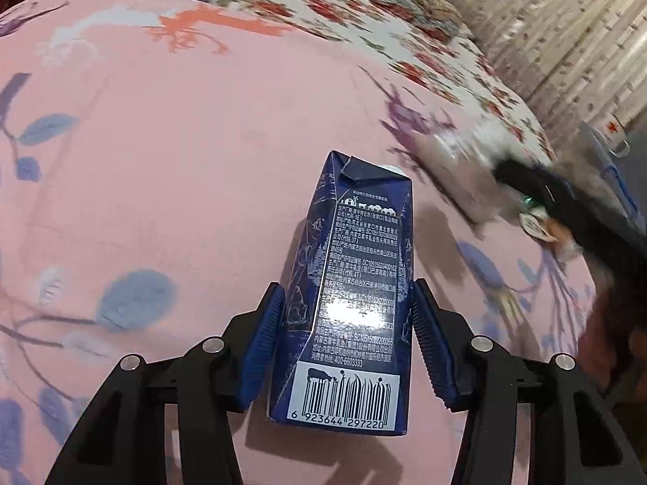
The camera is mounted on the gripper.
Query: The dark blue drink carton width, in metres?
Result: 0.045 m
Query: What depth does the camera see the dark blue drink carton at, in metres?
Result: 0.098 m
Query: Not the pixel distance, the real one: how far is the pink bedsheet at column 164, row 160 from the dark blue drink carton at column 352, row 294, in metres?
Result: 0.134 m
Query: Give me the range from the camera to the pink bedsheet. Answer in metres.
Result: 0.147 m
